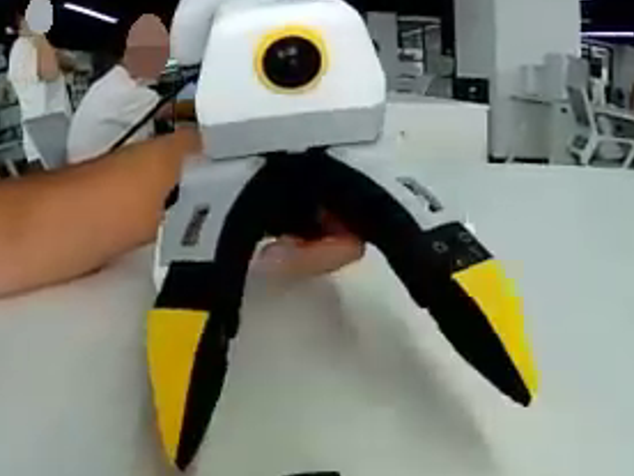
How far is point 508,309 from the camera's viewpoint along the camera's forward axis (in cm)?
15.0

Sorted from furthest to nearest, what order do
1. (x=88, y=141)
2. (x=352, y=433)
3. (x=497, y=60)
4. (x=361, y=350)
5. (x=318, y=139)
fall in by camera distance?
(x=497, y=60) → (x=88, y=141) → (x=361, y=350) → (x=318, y=139) → (x=352, y=433)

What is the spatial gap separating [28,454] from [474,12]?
5424 millimetres

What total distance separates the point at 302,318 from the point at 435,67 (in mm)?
6193

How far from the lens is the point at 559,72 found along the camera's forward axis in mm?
3520

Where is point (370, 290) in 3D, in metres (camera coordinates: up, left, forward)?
(-0.031, -0.032, 0.281)

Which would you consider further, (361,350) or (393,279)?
(393,279)

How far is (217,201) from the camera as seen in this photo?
18.9cm

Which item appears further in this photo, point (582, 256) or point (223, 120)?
point (582, 256)

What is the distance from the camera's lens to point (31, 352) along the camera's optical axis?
23.8cm

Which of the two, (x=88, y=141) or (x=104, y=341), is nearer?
(x=104, y=341)

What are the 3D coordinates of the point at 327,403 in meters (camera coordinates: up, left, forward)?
(-0.065, -0.004, 0.184)

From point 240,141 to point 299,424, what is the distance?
0.114 metres

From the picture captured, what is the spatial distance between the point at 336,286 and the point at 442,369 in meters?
0.104

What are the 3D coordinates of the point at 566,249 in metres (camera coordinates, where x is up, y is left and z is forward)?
(-0.002, -0.189, 0.336)

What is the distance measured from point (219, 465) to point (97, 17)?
20.258ft

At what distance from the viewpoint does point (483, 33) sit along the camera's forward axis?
14.798 ft

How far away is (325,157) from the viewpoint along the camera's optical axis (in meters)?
0.203

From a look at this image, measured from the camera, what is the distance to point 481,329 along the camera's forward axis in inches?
5.93

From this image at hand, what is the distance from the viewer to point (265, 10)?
0.538 feet

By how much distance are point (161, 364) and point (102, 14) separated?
6.105 meters

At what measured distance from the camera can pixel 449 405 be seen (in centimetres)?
17.6

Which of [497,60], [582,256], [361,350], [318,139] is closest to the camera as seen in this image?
[318,139]
